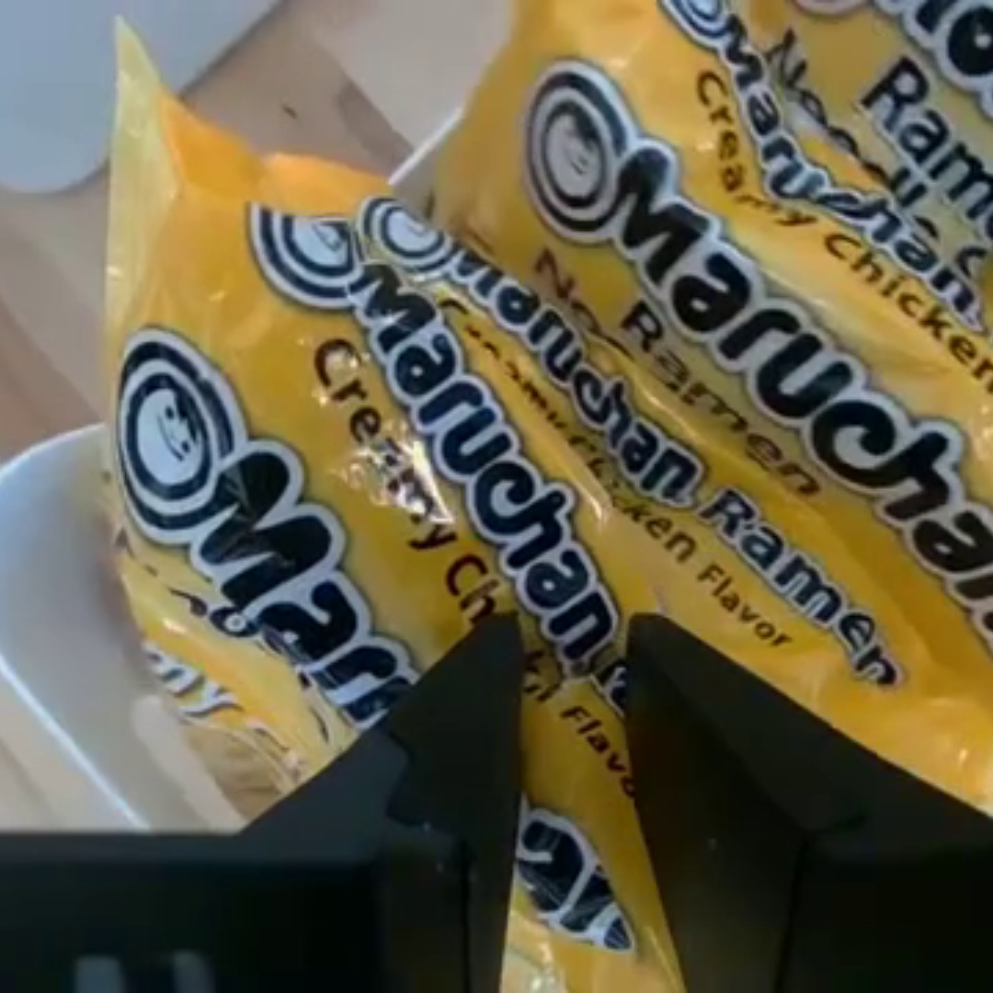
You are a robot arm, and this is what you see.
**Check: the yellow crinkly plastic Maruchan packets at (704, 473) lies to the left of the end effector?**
No

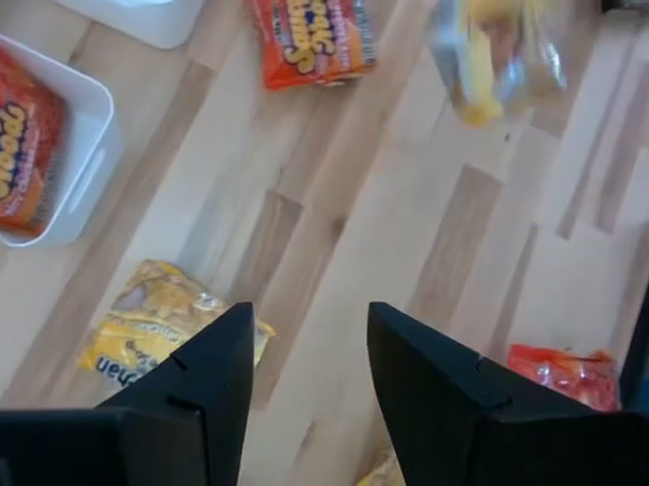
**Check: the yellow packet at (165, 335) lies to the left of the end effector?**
Yes

